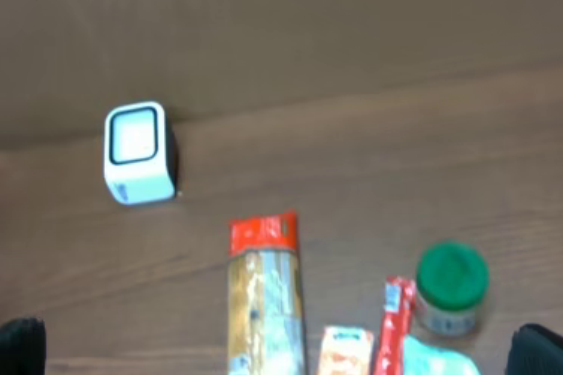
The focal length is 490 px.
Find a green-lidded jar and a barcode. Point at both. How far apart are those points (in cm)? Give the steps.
Green-lidded jar: pixel (451, 271), depth: about 46.2 cm
Barcode: pixel (392, 292), depth: about 53.8 cm
Difference in the image plane: about 5.6 cm
Depth difference = 53.8 - 46.2 = 7.6 cm
Total distance = sqrt(difference in the image plane^2 + depth difference^2) = sqrt(5.6^2 + 7.6^2) = 9.4 cm
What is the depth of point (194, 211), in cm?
67.4
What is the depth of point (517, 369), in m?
0.09
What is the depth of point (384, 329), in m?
0.51
